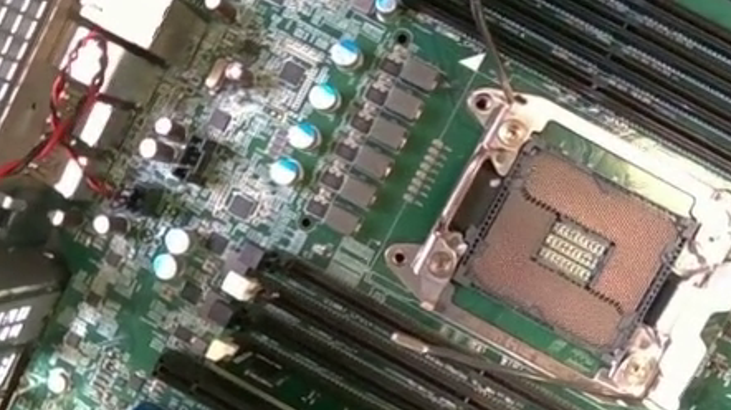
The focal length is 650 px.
Question: If arms enter from the left and right edges of the photo and the nearer arm always does the grasp, should the right arm take the processor socket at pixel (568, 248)?
(A) yes
(B) no
Answer: A

Question: Sorting the image centre and the processor socket by x ascending, which comes first, the object or the centre?
(A) the object
(B) the centre
Answer: B

Question: If the camera turned away from the motherboard at pixel (604, 293) by mistake, from which edge of the view would the motherboard at pixel (604, 293) leave, right or left?
(A) left
(B) right
Answer: B

